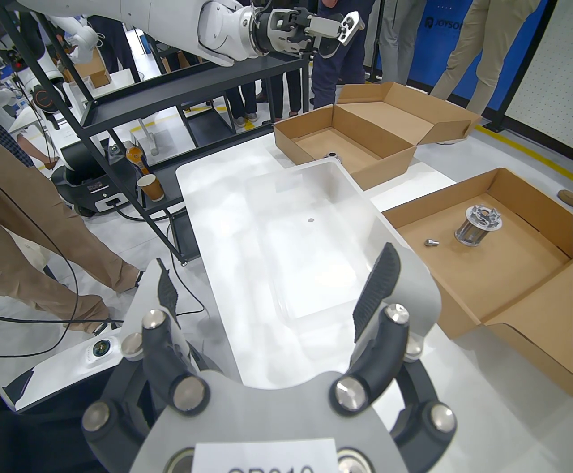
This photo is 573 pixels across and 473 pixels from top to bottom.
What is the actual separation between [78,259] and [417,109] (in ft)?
4.575

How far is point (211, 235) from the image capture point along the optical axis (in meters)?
0.463

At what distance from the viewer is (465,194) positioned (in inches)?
17.27

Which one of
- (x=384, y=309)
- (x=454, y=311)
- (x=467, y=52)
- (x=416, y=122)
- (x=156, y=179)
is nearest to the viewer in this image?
(x=384, y=309)

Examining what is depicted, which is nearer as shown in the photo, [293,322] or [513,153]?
[293,322]

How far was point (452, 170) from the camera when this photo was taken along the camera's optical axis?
143.8cm

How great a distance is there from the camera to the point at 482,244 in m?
0.384

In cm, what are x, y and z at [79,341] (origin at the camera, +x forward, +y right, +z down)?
(98.0, -98.5, 52.6)

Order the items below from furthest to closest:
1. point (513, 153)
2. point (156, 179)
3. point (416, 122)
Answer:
point (513, 153)
point (156, 179)
point (416, 122)

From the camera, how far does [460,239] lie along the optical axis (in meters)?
0.391

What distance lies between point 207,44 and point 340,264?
0.496m

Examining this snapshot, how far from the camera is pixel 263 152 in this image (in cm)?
66.1

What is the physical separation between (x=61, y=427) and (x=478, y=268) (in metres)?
0.989

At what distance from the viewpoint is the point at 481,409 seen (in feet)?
0.797

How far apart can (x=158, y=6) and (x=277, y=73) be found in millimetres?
505

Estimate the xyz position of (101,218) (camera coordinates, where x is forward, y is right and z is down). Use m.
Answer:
(1.542, -1.345, -0.104)

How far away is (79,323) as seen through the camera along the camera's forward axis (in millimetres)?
918

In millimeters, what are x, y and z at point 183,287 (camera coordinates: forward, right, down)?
(1134, -526, 292)

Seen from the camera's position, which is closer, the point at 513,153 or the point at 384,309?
the point at 384,309

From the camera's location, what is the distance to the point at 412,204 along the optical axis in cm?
39.5

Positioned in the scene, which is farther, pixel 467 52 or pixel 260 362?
pixel 467 52

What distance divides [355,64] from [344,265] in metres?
1.278

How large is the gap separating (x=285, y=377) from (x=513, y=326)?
0.282 metres
